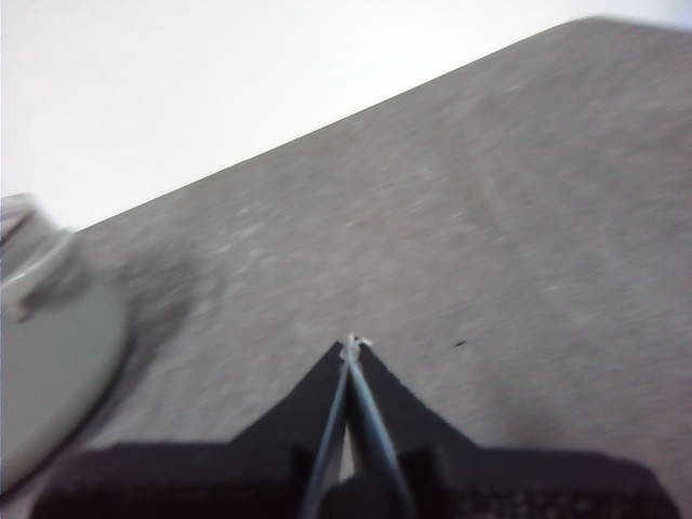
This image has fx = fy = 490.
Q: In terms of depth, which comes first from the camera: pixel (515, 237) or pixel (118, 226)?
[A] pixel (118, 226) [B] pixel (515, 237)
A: [B]
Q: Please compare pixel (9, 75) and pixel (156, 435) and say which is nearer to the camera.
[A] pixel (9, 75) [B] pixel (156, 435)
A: [B]
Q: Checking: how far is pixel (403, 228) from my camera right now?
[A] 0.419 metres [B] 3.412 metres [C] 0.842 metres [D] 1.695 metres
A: [A]
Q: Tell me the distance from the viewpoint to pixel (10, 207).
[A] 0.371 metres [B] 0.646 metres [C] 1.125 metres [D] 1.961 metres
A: [A]
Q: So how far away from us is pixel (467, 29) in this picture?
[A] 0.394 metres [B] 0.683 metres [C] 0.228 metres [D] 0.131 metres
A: [B]
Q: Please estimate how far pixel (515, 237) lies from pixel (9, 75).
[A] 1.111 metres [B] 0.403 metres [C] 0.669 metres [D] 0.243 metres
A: [C]
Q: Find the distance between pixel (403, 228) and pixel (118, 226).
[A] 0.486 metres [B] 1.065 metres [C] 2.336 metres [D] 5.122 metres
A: [A]
